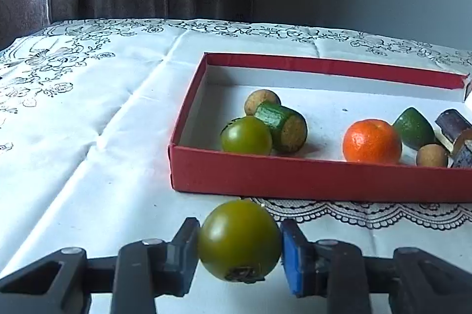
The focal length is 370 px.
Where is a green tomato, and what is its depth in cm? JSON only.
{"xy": [240, 243], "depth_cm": 12.6}
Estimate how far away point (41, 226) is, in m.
0.194
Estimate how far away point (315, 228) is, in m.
0.214
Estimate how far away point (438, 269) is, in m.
0.081
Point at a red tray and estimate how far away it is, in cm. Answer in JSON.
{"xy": [333, 94], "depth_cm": 37.7}
